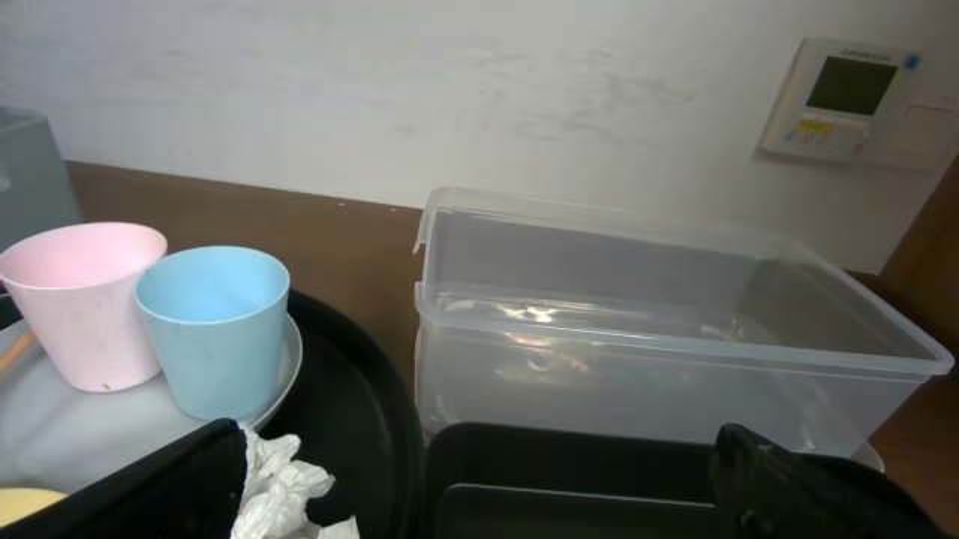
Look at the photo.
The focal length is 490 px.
If the gripper moved sideways into the pink cup located at (71, 270), which side of the gripper, right or left, would lead into the contact, as the camera sees it?
Left
Which direction, right or left as seen in the image, should the blue cup located at (215, 291) be nudged to get it closer to the pink cup located at (71, 270)?
Left
